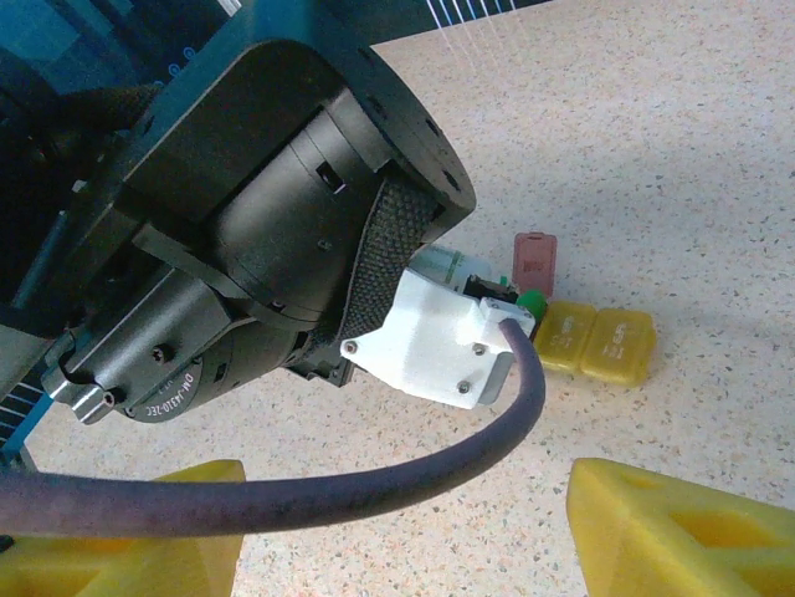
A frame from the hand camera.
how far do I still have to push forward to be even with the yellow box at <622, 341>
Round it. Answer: 15 centimetres.
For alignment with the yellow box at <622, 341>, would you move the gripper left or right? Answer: Right.
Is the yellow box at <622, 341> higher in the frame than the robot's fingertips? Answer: Yes.
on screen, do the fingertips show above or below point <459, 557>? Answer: Above.
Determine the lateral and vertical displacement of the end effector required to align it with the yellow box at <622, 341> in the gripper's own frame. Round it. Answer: Right: 12 centimetres, then down: 6 centimetres.
